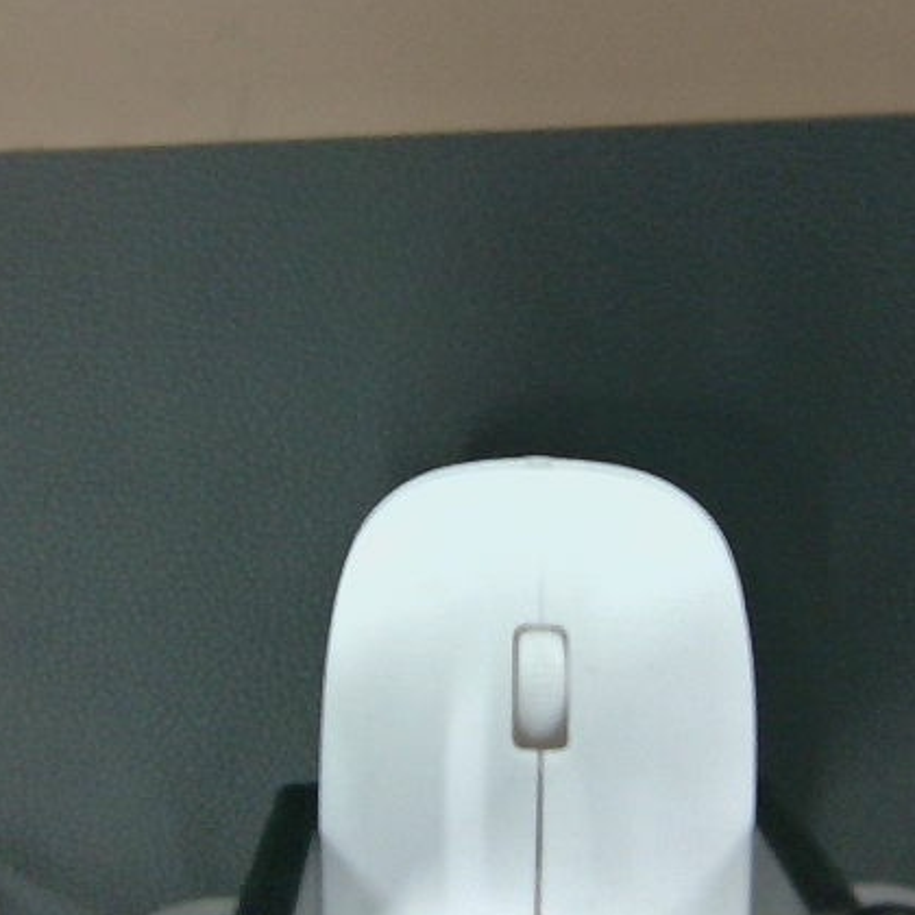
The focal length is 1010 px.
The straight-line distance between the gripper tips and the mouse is 0.03 meters.
